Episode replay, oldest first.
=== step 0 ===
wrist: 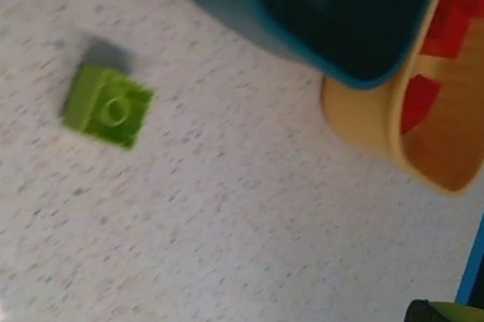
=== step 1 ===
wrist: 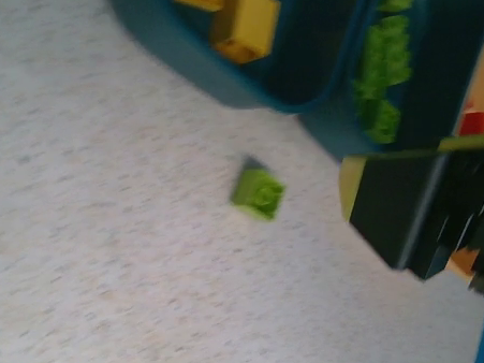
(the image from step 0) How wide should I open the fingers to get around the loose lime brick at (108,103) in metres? Close to 0.037 meters.
